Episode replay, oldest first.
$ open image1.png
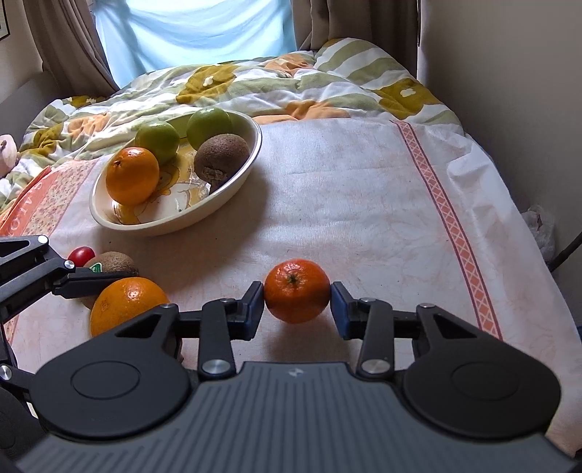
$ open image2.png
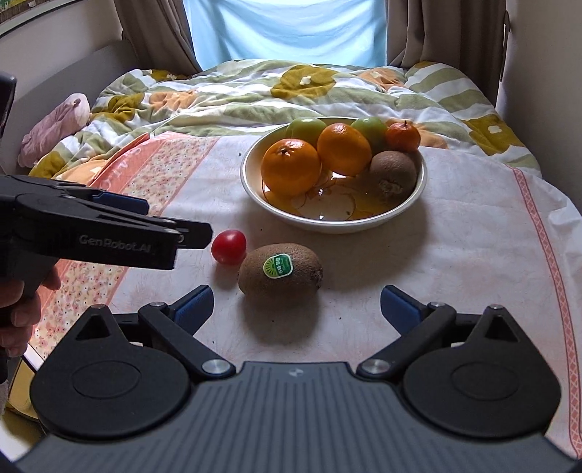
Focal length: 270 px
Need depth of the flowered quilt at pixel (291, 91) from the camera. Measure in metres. About 0.914m
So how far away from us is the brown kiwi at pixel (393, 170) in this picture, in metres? About 0.244m
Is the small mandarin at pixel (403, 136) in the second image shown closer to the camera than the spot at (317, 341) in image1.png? No
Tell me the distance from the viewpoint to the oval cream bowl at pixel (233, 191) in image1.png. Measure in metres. About 0.231m
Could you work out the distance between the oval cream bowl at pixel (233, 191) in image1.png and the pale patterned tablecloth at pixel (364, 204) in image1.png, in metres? About 0.115m
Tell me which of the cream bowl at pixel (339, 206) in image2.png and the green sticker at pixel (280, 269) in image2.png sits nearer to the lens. The green sticker
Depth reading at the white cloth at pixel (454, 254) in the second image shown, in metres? About 0.224m
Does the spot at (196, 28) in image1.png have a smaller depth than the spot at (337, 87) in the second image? No
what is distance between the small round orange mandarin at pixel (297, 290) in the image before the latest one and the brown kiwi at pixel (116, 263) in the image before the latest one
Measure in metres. About 0.139m
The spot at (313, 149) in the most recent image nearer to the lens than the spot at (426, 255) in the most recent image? No
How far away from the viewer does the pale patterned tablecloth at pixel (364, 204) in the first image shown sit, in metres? About 0.233m
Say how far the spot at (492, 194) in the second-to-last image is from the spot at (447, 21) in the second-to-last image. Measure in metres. About 1.046m
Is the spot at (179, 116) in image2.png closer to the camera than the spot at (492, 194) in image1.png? No
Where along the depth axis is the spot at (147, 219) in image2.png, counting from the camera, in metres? About 0.124m
